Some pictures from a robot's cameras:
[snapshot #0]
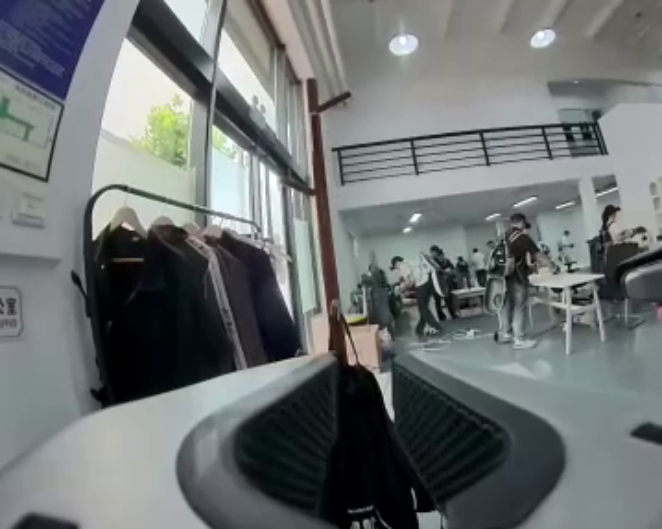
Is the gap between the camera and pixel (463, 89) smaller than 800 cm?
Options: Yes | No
Yes
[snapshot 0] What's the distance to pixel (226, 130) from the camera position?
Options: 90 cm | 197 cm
197 cm
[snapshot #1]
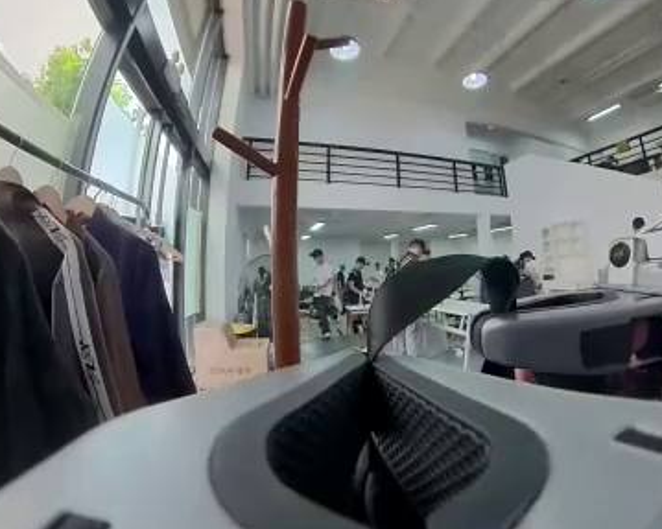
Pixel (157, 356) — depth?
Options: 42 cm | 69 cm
69 cm
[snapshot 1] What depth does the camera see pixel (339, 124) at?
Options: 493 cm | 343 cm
493 cm
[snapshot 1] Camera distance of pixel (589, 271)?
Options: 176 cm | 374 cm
374 cm
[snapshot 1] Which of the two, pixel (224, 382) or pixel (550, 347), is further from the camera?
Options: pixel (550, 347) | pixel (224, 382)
pixel (224, 382)
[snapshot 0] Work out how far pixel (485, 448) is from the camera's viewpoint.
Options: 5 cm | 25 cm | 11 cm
5 cm
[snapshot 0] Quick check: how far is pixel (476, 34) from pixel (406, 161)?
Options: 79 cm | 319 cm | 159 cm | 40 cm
319 cm
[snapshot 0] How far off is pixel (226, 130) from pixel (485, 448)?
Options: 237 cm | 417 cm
237 cm
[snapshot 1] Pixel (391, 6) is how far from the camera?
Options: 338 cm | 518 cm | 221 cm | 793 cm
338 cm
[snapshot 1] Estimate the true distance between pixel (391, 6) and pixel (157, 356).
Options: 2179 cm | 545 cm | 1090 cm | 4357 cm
545 cm
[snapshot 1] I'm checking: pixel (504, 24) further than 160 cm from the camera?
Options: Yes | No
Yes
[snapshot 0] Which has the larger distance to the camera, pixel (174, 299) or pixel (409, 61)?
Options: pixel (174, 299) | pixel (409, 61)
pixel (409, 61)
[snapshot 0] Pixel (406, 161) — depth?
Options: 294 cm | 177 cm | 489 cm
489 cm
